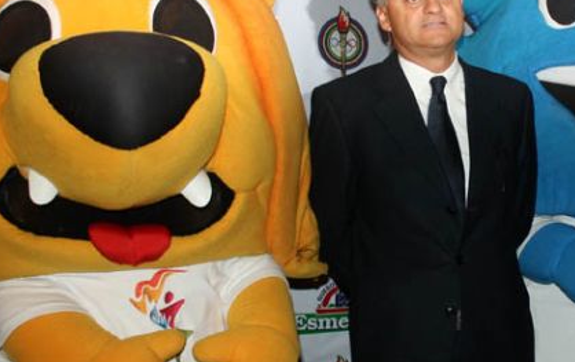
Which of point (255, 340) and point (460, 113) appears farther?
point (460, 113)

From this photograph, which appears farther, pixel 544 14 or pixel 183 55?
pixel 544 14

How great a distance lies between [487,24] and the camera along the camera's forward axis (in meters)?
2.30

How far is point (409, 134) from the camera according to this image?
1890mm

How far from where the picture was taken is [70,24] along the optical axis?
168 cm

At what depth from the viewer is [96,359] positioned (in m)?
1.55

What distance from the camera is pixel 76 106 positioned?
1512 millimetres

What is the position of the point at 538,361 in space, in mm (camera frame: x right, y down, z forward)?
(730, 525, 2179)

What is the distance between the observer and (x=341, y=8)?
2.75 m

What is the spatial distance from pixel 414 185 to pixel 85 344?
840 millimetres

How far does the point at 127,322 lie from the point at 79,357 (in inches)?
6.4

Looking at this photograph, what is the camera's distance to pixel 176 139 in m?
1.56

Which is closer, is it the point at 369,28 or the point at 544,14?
the point at 544,14

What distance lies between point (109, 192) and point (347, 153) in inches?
24.2

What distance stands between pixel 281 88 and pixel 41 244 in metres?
0.65

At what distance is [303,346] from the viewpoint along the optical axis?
276 cm

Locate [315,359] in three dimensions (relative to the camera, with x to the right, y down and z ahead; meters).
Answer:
(0.10, 0.65, 2.77)

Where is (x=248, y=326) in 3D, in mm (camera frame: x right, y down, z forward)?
(-86, 323, 1703)

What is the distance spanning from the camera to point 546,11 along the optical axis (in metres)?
2.20

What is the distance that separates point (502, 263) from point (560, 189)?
0.37m

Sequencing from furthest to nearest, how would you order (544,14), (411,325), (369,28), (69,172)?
(369,28) → (544,14) → (411,325) → (69,172)

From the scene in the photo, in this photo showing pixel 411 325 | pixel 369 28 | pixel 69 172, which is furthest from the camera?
pixel 369 28

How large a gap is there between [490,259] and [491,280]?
52 millimetres
